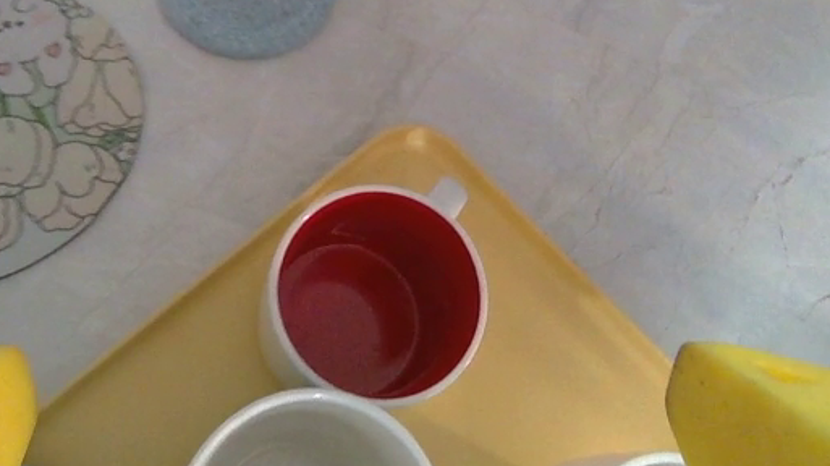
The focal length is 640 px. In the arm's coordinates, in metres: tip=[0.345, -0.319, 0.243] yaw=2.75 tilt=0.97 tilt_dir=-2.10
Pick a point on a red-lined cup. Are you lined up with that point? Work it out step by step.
Red-lined cup: at (376, 292)
Spot straight below the gripper: (255, 451)
Gap right in the image ≈ 0.055 m
Gap up in the image ≈ 0.071 m
Image right, in the arm's axes = (cos(yaw), sin(yaw)) = (cos(2.75), sin(2.75)) = (-0.924, 0.382)
Image up, in the arm's axes = (-sin(yaw), cos(yaw)) = (-0.382, -0.924)
Move = gap right × image right + gap up × image up = 0.055 × (-0.924, 0.382) + 0.071 × (-0.382, -0.924) = (-0.078, -0.045) m
Target = tip + move = (0.345, -0.319) + (-0.078, -0.045) = (0.267, -0.364) m
Distance to move = √((-0.078)² + (-0.045)²) = 0.090 m
Lined up (within 0.02 m)? 0.090 ≥ 0.02, so no
